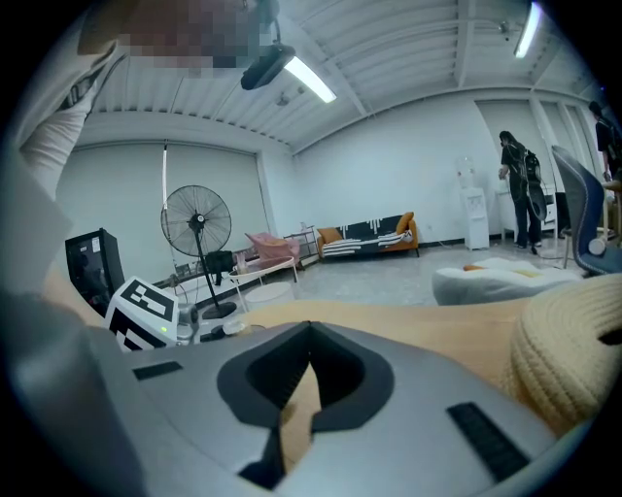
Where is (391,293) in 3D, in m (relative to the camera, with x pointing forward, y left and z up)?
(1.213, -0.715, -0.413)

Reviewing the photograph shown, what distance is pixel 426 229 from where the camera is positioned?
2235 mm

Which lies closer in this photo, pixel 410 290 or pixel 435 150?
pixel 410 290

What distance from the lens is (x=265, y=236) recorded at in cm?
258.1

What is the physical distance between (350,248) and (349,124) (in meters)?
2.672

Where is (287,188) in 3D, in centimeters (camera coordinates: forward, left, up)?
(313.0, 57.4, 134.5)

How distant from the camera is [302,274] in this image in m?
2.490

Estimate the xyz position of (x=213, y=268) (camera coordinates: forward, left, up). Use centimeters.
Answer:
(182.6, 140.1, -28.1)

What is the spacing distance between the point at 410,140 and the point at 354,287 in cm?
278.6

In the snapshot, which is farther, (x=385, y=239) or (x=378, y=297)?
(x=385, y=239)

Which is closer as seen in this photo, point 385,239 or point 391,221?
point 385,239

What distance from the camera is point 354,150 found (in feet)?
8.665

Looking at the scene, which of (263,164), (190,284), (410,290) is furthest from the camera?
(263,164)

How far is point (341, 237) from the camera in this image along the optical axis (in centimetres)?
310.5

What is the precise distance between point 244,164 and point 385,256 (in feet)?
10.507

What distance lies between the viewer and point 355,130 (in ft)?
8.244

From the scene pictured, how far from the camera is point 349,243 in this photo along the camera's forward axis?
2444mm

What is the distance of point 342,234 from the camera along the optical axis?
310.1 cm

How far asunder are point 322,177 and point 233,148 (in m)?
1.971

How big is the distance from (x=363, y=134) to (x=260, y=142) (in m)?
2.131

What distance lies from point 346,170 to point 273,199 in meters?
1.642

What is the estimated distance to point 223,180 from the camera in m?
2.212

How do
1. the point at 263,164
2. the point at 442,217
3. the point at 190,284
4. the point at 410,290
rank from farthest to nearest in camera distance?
1. the point at 263,164
2. the point at 442,217
3. the point at 190,284
4. the point at 410,290
